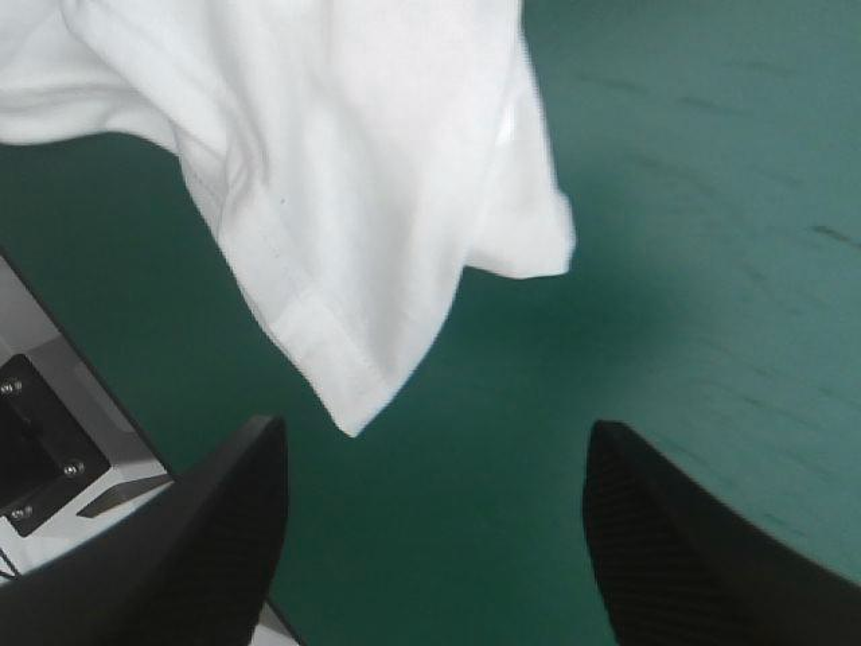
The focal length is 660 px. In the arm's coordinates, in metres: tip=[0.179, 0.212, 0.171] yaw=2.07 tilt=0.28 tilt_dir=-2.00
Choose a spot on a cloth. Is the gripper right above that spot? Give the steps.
Cloth: pixel (351, 191)
Where the gripper would land: (480, 353)
Error right in the picture: about -0.038 m
Error up in the picture: about 0.049 m
Picture right, in the arm's axes = (cos(yaw), sin(yaw)) = (cos(2.07), sin(2.07)) = (-0.479, 0.878)
Picture up, in the arm's axes = (-sin(yaw), cos(yaw)) = (-0.878, -0.479)
Move = error right * picture right + error up * picture up = -0.038 * (-0.479, 0.878) + 0.049 * (-0.878, -0.479) = (-0.025, -0.057) m
New position = tip + move = (0.179, 0.212) + (-0.025, -0.057) = (0.154, 0.155) m
Distance to move = sqrt((-0.025)^2 + (-0.057)^2) = 0.062 m
Lined up (within 0.02 m)? 0.062 >= 0.02, so no
